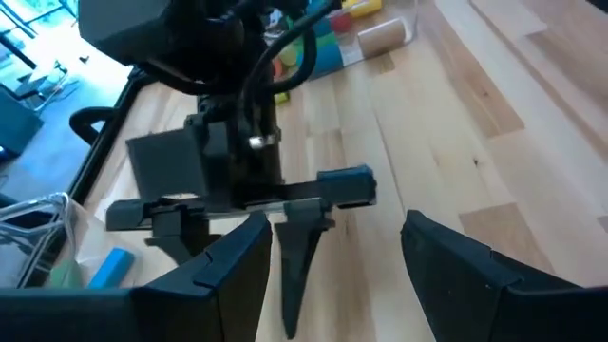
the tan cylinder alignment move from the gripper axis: 9.1 centimetres to the right / 8.7 centimetres up
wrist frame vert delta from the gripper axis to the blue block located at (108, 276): 16.6 centimetres down
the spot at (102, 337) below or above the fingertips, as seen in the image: below
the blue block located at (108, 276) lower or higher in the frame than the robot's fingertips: lower
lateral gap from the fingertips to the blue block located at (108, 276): 22.9 centimetres to the left
